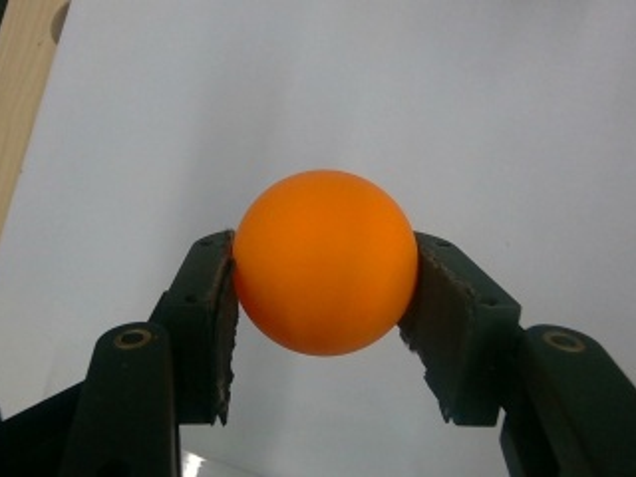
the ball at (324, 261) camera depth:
74 mm
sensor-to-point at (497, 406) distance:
70 mm
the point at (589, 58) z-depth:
283 mm
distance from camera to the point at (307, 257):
74 mm
